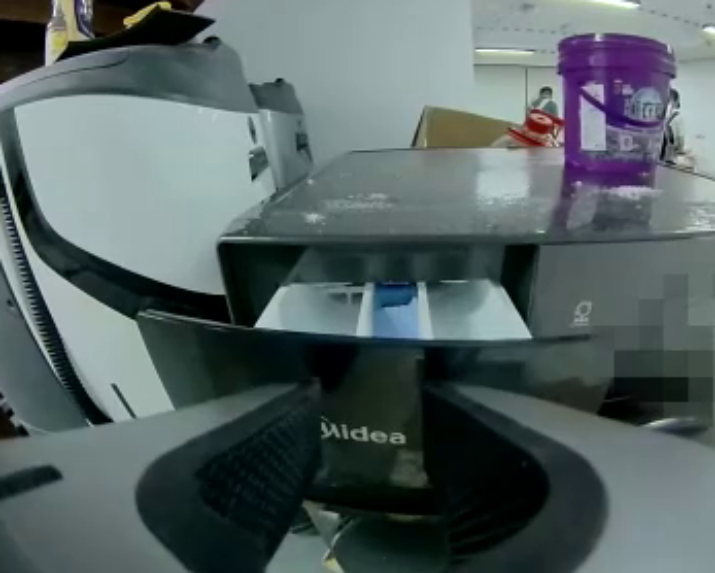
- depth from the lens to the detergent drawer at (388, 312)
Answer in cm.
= 19.9
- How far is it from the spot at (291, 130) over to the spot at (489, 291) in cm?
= 115.6
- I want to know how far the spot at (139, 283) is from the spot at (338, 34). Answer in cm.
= 145.0
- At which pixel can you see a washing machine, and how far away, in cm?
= (536, 200), 22.5 cm
